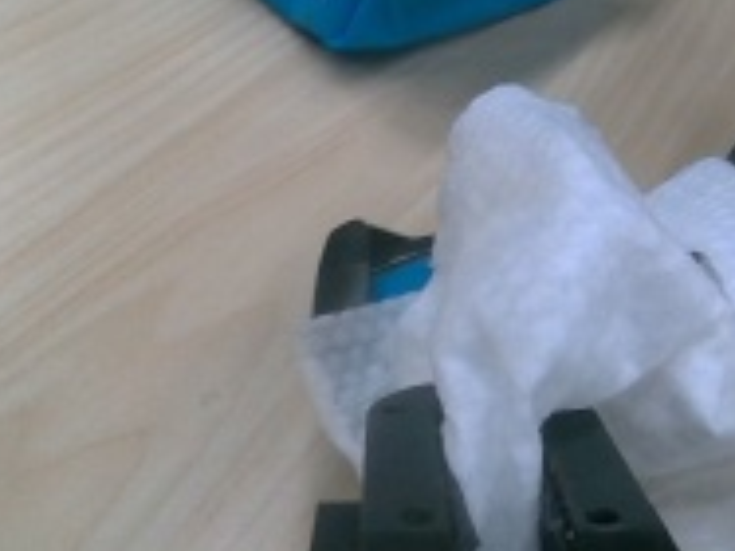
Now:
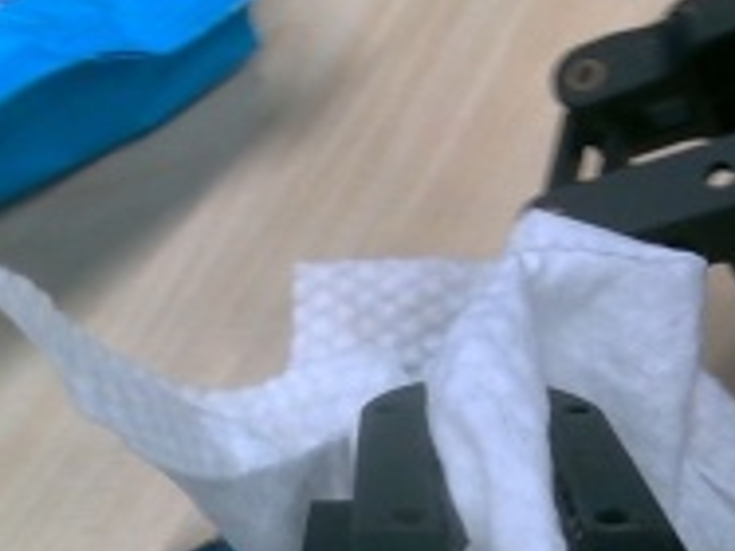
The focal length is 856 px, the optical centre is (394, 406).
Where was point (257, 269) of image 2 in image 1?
[624, 95]
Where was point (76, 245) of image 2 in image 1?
[503, 65]
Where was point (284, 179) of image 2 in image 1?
[634, 46]
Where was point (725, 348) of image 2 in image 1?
out of view
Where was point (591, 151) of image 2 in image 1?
out of view
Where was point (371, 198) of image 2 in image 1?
[695, 65]
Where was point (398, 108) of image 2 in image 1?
[708, 13]
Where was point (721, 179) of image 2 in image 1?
out of view
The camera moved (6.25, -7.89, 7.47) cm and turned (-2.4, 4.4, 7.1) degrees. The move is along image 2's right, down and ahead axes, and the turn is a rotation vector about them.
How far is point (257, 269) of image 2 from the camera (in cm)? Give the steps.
Match in image 1: (624, 95)
Lens distortion: small
Without the rotation = (624, 95) rotated by (2.4, -4.4, -7.1) degrees = (516, 37)
Disparity in x = 516 − 257 = 259 px
Pixels from centre = 516 − 394 = 122 px
Depth = (focal length × move right − pixels from centre × move ahead) ÷ disparity = (856 × 6.25 − 122 × 7.47) ÷ 259 = (5350 − 911.34) ÷ 259 = 4438.66 ÷ 259 = 17.1 cm
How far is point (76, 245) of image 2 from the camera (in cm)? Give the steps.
Match in image 1: (503, 65)
Lens distortion: small
Without the rotation = (503, 65) rotated by (2.4, -4.4, -7.1) degrees = (393, 18)
Disparity in x = 393 − 76 = 317 px
Pixels from centre = 393 − 394 = -1 px
Depth = (focal length × move right − pixels from centre × move ahead) ÷ disparity = (856 × 6.25 − (-1) × 7.47) ÷ 317 = (5350 − (-7.47)) ÷ 317 = 5357.47 ÷ 317 = 16.9 cm
